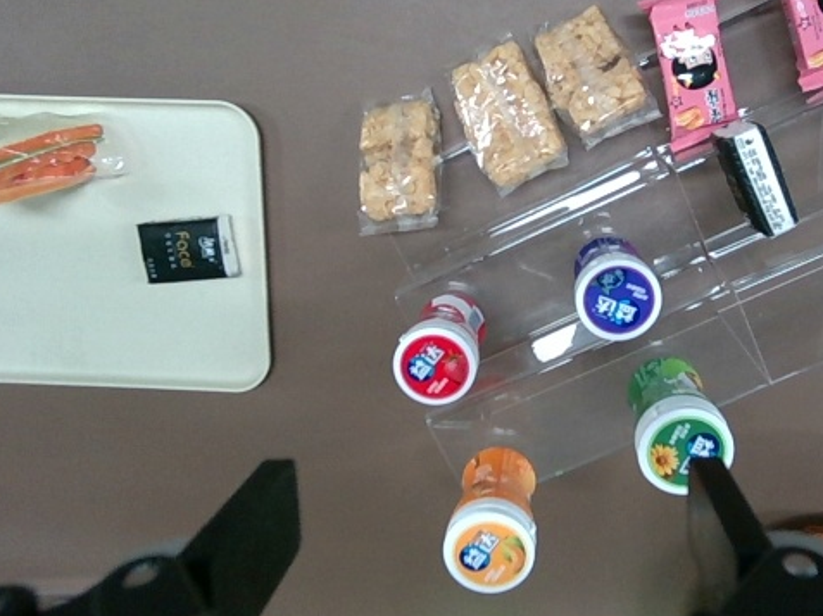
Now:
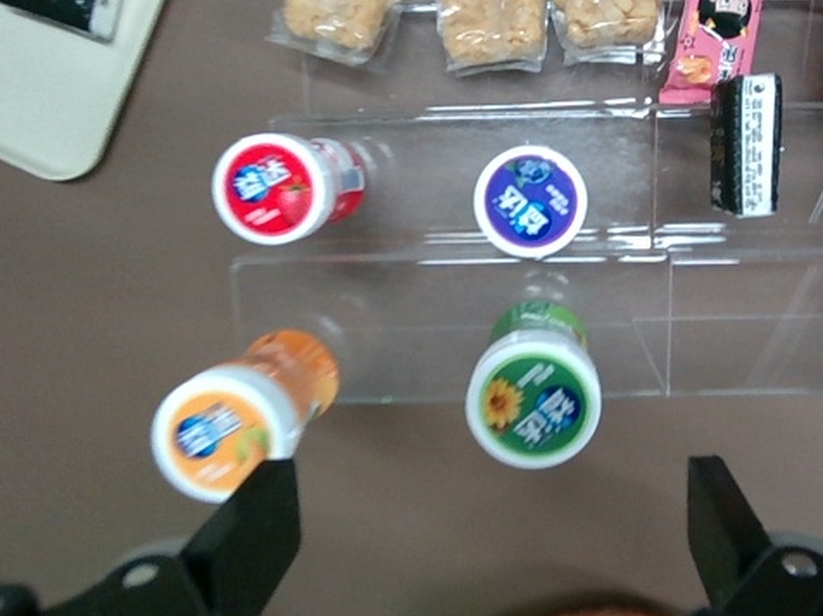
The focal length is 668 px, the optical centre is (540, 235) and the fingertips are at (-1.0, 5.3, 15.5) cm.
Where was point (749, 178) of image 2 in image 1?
[768, 208]
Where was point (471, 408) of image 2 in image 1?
[645, 469]
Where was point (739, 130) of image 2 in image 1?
[746, 176]
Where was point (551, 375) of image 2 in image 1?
[689, 429]
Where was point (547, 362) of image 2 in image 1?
[683, 421]
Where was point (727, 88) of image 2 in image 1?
[724, 146]
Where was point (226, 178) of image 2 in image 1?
[402, 369]
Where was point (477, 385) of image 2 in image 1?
[643, 454]
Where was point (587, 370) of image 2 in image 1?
[713, 416]
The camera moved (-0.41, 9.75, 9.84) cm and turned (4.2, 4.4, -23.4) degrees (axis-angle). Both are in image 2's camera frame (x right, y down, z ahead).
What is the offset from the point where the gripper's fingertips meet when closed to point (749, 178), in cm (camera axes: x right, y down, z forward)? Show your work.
Match in image 1: (768, 208)
Lens distortion: small
With the camera's turn undone = (768, 208) rotated by (-4.2, -4.4, 23.4) degrees = (697, 337)
Shift in y = 337 − 178 = 159 px
Pixels from centre = 337 − 235 = 102 px
Depth = (focal length × move down − pixels from centre × move ahead) ÷ shift = (668 × 9.75 − 102 × 9.84) ÷ 159 = (6513 − 1003.68) ÷ 159 = 5509.32 ÷ 159 = 34.6 cm
Right of the camera = (x − centre x) × depth ÷ focal length = (749 − 540) × 34.6 ÷ 668 = 10.8 cm
Down from the camera = (y − centre y) × depth ÷ focal length = (178 − 235) × 34.6 ÷ 668 = -3.0 cm
Offset = (right, down, depth) − fingertips = (10.8, -3.0, 34.6) − (-1.0, 5.3, 15.5) = (11.8, -8.3, 19.1) cm
Between the fingers? no
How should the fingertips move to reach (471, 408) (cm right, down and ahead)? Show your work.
Match in image 1: (645, 469)
Lens distortion: small
With the camera's turn undone = (645, 469) rotated by (-4.2, -4.4, 23.4) degrees = (483, 536)
Shift in y = 536 − 408 = 128 px
Pixels from centre = 536 − 235 = 301 px
Depth = (focal length × move down − pixels from centre × move ahead) ÷ shift = (668 × 9.75 − 301 × 9.84) ÷ 128 = (6513 − 2961.84) ÷ 128 = 3551.16 ÷ 128 = 27.7 cm
Right of the camera = (x − centre x) × depth ÷ focal length = (471 − 540) × 27.7 ÷ 668 = -2.9 cm
Down from the camera = (y − centre y) × depth ÷ focal length = (408 − 235) × 27.7 ÷ 668 = 7.2 cm
Offset = (right, down, depth) − fingertips = (-2.9, 7.2, 27.7) − (-1.0, 5.3, 15.5) = (-1.9, 1.9, 12.2) cm
Between the fingers? no
